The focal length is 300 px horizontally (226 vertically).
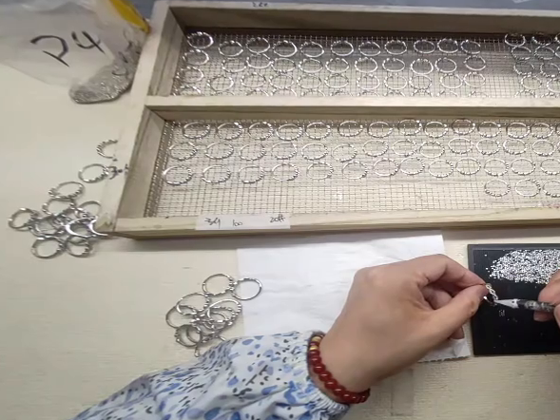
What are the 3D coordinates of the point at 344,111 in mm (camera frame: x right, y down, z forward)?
(52, -112, 281)

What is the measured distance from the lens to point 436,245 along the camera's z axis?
8.09 inches

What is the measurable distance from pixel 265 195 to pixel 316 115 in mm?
102

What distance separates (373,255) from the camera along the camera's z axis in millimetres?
228

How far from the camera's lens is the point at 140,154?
314 millimetres

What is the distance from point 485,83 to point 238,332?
0.34 meters

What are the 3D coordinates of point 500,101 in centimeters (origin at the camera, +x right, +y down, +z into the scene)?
(16.8, -12.6, 21.6)

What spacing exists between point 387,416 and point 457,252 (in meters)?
0.16

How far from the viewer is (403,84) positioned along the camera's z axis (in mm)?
279

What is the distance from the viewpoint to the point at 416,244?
0.21m

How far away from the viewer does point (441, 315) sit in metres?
0.15

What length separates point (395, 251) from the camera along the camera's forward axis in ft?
0.72

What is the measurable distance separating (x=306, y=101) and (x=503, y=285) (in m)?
0.25

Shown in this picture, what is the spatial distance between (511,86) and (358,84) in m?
0.14

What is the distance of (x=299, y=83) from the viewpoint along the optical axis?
12.44 inches

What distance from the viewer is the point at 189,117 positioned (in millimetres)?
335

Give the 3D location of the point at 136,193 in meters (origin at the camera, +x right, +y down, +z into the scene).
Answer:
(-0.093, -0.013, 0.306)
